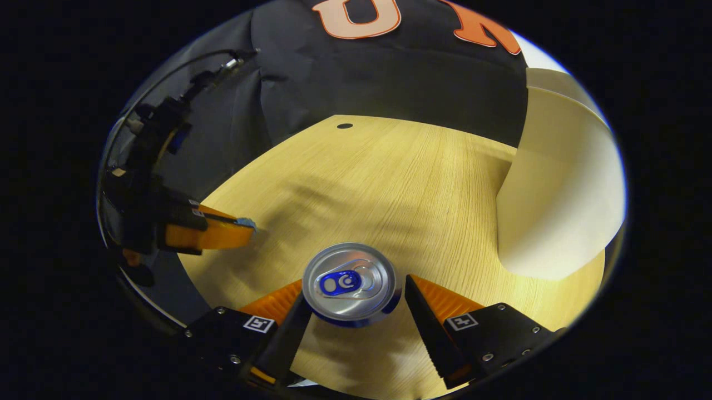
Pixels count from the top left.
what is distance of point (452, 262) to the camera
In millimetres, please. 180 mm.
What's the distance to point (465, 180) from the camera position in millimetres? 280 mm.
I want to know how far point (378, 266) is from the camera. In millimetres, please. 110 mm.
please estimate depth for point (453, 235)
In millimetres, please. 206 mm.
How far would I have to move to get from point (453, 235) to point (453, 115) in a straight line in millimetres? 437 mm.
delta depth point (423, 133) vs point (410, 203) in millimetres? 176 mm.
How far is point (453, 115) from where the picture was taken in millimetres? 412 mm.
